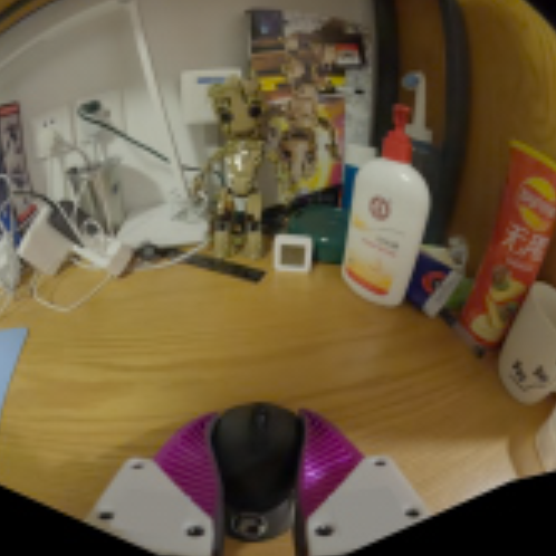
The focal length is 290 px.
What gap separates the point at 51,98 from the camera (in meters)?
0.31

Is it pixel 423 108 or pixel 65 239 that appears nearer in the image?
pixel 423 108

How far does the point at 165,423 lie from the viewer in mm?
186

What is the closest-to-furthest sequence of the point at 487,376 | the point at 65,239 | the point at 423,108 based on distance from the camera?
the point at 487,376 < the point at 423,108 < the point at 65,239

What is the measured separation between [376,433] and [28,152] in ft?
2.12

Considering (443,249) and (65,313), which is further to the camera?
(443,249)

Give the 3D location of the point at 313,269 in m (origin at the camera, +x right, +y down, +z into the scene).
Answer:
(0.043, -0.011, 0.358)

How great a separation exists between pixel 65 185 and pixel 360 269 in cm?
50.3

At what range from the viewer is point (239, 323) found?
0.28 metres

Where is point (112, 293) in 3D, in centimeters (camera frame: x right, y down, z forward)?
(-19.8, 1.5, 31.3)

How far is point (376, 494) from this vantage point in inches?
2.82

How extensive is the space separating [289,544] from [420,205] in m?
0.27

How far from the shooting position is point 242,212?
36.5 cm

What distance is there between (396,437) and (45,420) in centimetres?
29.0

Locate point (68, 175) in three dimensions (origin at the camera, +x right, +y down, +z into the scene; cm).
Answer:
(-30.7, -16.2, 33.6)

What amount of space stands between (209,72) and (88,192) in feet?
0.81

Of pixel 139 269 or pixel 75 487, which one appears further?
pixel 139 269

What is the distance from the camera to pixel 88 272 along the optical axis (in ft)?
1.14

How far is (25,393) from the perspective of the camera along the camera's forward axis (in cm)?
18.2

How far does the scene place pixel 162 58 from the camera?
0.34 m

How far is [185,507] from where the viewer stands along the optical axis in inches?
2.57

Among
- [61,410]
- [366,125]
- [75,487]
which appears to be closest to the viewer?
[75,487]

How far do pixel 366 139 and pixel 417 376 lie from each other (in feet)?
1.23
